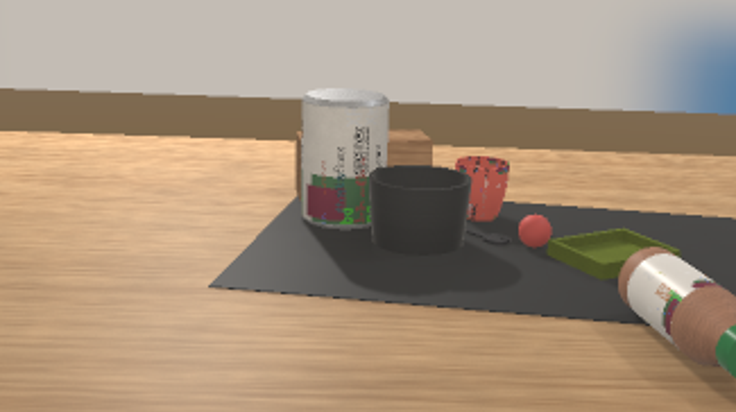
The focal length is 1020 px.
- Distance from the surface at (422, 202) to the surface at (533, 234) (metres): 0.099
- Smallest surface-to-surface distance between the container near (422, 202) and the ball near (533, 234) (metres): 0.043
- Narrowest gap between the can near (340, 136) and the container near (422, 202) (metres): 0.008
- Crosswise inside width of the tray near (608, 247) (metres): 0.057
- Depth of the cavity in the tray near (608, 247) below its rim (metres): 0.009
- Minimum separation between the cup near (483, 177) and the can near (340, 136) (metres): 0.063
